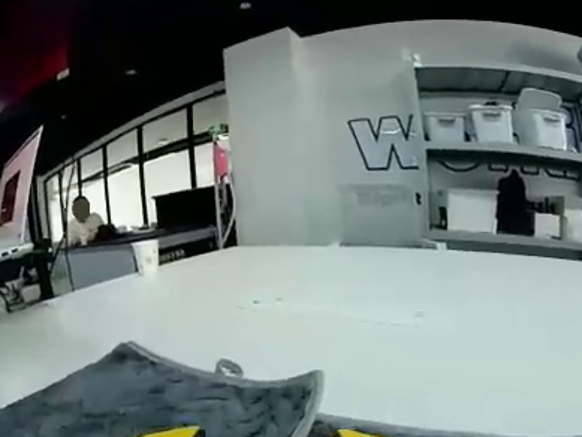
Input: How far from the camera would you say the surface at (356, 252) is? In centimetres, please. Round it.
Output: Close to 87cm.
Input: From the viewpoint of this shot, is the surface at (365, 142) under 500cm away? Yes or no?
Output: Yes
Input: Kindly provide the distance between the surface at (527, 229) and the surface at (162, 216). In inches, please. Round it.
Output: Roughly 148in.
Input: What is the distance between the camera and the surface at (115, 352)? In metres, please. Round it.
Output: The depth is 0.24m.
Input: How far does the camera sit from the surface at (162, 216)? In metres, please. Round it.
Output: Looks like 3.67m.
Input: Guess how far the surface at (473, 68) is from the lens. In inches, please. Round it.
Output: Around 66in.
